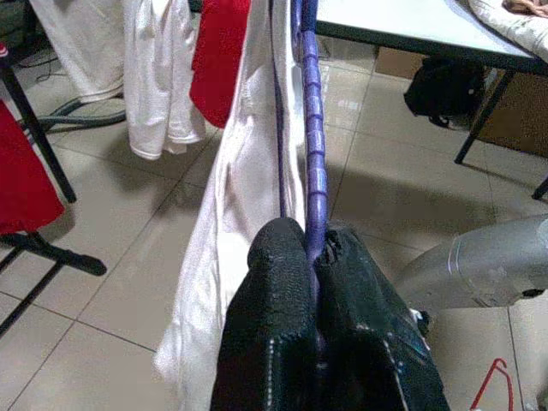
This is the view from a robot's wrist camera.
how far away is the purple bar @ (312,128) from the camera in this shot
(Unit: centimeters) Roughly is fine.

10

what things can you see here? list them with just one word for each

gripper, bar, cloth, table, floor, bag

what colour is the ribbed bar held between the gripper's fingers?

the ribbed bar is purple.

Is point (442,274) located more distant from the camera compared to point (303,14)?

Yep.

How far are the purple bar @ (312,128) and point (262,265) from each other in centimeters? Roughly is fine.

5

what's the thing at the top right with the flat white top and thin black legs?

it's a table.

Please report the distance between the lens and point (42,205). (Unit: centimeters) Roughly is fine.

83

